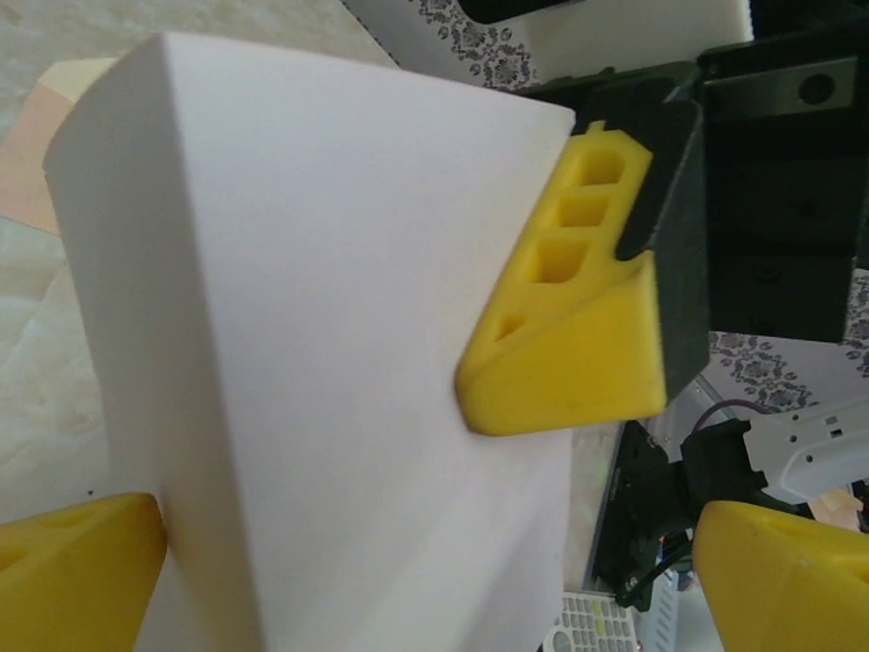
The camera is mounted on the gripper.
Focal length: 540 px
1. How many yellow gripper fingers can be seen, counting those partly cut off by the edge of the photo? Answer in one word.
Three
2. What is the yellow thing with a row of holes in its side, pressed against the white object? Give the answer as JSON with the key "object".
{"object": "gripper finger"}
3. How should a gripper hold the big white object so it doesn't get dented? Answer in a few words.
Gently, with a light grip
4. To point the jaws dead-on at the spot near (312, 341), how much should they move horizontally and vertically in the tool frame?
Shift it 0.016 meters left and 0.039 meters up.
